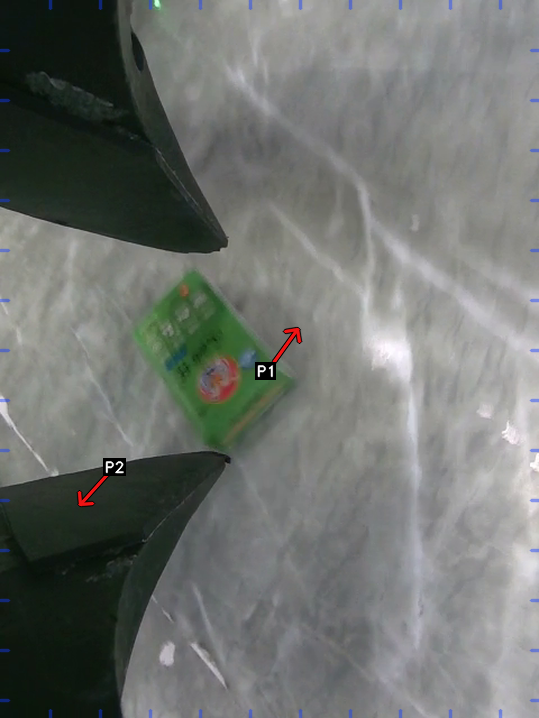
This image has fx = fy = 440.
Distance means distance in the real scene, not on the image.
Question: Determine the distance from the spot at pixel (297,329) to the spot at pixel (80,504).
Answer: 3.6 inches

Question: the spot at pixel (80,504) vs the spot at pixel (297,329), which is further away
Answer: the spot at pixel (297,329)

